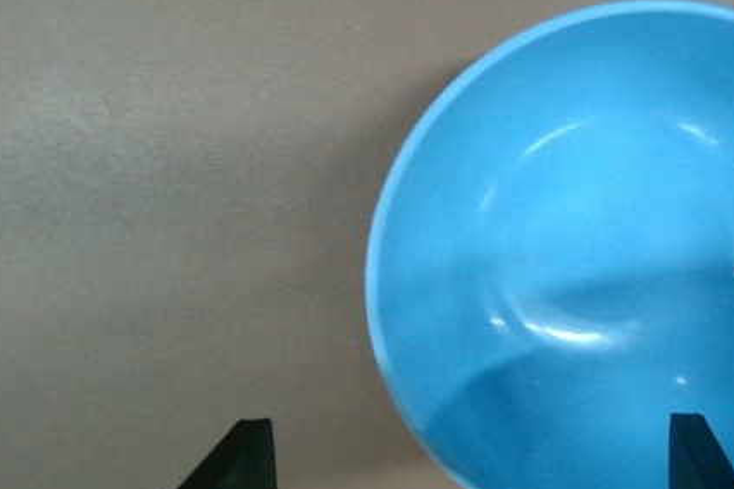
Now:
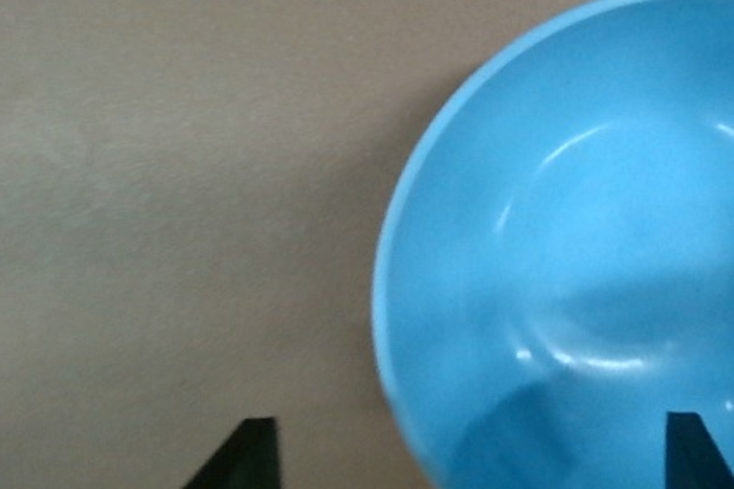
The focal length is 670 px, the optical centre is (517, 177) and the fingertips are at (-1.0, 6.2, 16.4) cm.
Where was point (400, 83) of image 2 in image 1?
[400, 72]
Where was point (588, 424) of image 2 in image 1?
[557, 391]
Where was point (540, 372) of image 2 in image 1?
[514, 343]
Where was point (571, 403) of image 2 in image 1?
[542, 372]
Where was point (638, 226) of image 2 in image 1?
[609, 214]
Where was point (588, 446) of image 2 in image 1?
[556, 411]
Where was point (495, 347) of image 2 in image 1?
[476, 318]
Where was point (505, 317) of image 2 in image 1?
[485, 291]
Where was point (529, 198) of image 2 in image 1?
[512, 185]
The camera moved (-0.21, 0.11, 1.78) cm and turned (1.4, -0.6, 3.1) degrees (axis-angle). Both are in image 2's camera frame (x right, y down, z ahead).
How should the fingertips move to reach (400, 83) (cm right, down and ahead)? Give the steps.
Same point in image 1: (400, 72)
Lens distortion: small
Without the rotation = (400, 72) rotated by (-1.4, 0.6, -3.1) degrees = (403, 95)
Parallax in y = 95 - 83 = 12 px
Pixels from centre = 95 - 177 = -82 px
Depth = (focal length * move down - pixels from centre * move ahead) / parallax = (670 * 0.11 - (-82) * 1.78) / 12 = (73.7 - (-145.96)) / 12 = 219.66 / 12 = 18.3 cm
Right of the camera = (x - centre x) * depth / focal length = (400 - 517) * 18.3 / 670 = -3.2 cm
Down from the camera = (y - centre y) * depth / focal length = (83 - 177) * 18.3 / 670 = -2.6 cm
Offset = (right, down, depth) - fingertips = (-3.2, -2.6, 18.3) - (-1.0, 6.2, 16.4) = (-2.2, -8.8, 1.9) cm
If I closed now, would that point be between the fingertips? no
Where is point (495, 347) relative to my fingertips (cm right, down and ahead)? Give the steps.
Same point in image 1: (476, 318)
Lens distortion: small, but the point shifts too little to triangulate reliably
Depth by eye ≈ 17.5 cm
Right of the camera = (x - centre x) * depth / focal length = (495 - 517) * 17.5 / 670 = -0.6 cm
Down from the camera = (y - centre y) * depth / focal length = (347 - 177) * 17.5 / 670 = 4.4 cm
Offset = (right, down, depth) - fingertips = (-0.6, 4.4, 17.5) - (-1.0, 6.2, 16.4) = (0.4, -1.8, 1.1) cm
If I closed now, would that point be between the fingertips? maybe
